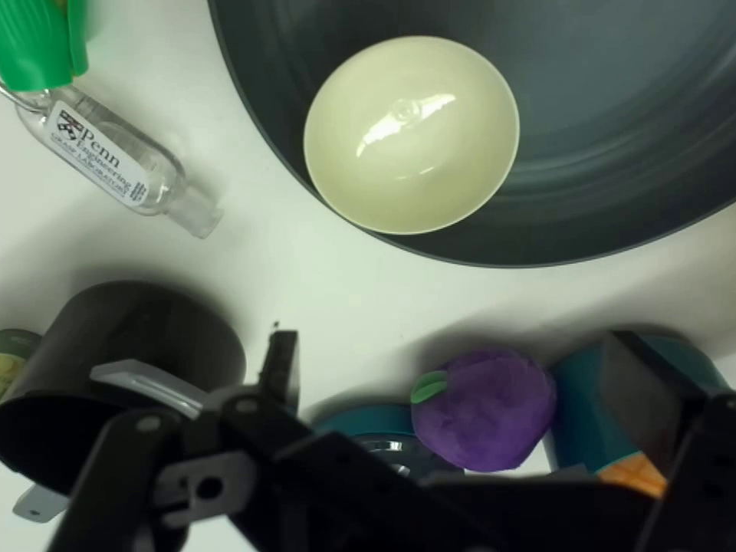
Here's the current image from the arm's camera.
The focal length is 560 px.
Input: which is nearer, the spot at pixel (x=383, y=359) or the spot at pixel (x=674, y=407)
Output: spot at pixel (x=674, y=407)
Input: If I'm looking through this camera, how far away is the spot at pixel (x=376, y=100)? (Unit: cm) Digits only.
Output: 23
Input: Does the spot at pixel (x=15, y=465) fall at a range of less than 41 centimeters from the camera?
Output: yes
Input: What is the distance between the camera and the spot at pixel (x=652, y=420)? (Unit: cm) Digits only.
Output: 14
Input: Tell me the distance from the viewpoint to the spot at pixel (x=31, y=174). (Unit: cm) Digits only.
Output: 27
Input: how far away is the spot at pixel (x=41, y=225) from the camera in this shot
(Unit: cm) Digits only.
Output: 29
Input: How far would I have to move to get from the spot at pixel (x=41, y=225) to the spot at pixel (x=376, y=100) in a straight line? (Unit: cm) Digits only.
Output: 20
